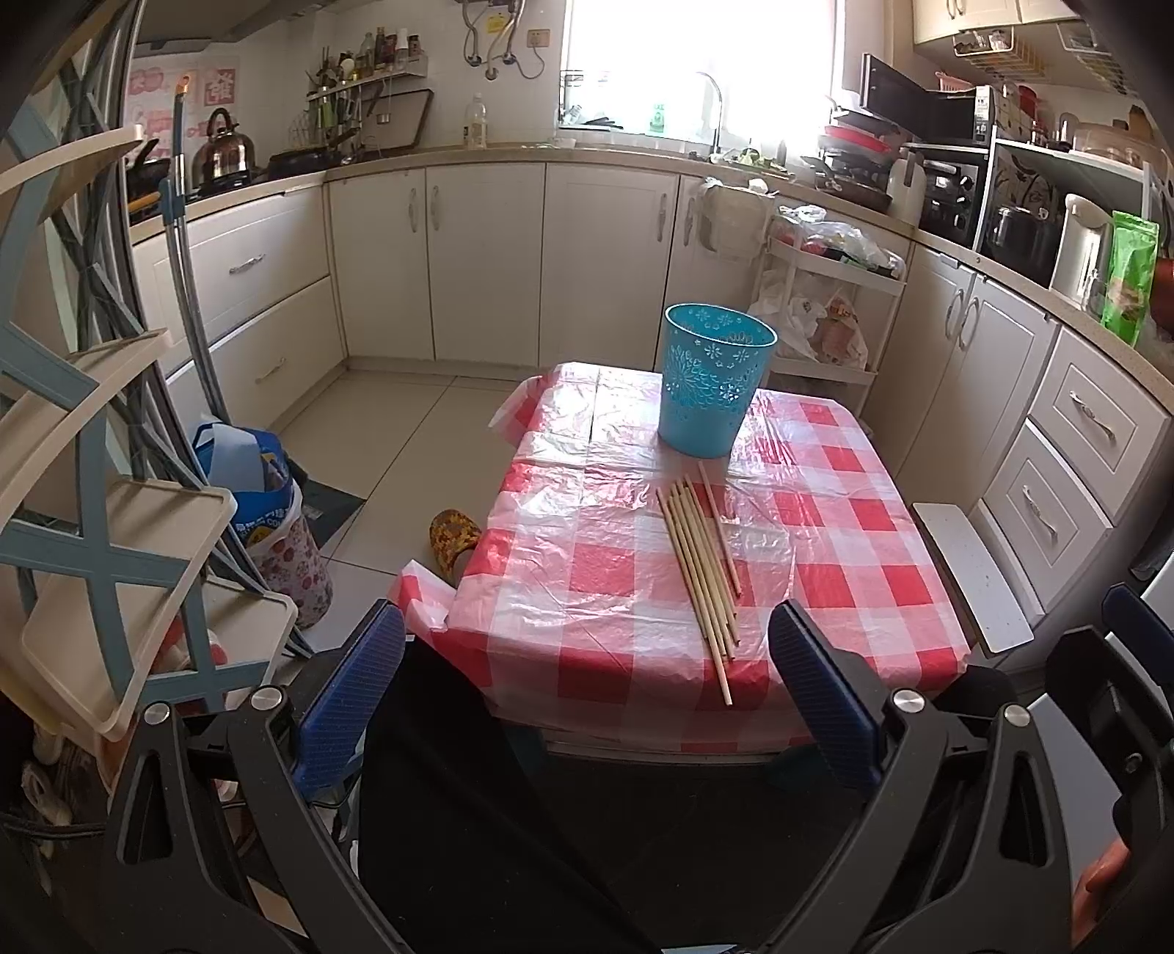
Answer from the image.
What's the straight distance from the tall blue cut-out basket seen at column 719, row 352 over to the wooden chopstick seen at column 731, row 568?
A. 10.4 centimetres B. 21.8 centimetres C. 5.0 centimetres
B

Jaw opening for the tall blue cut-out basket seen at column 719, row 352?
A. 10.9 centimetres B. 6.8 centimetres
A

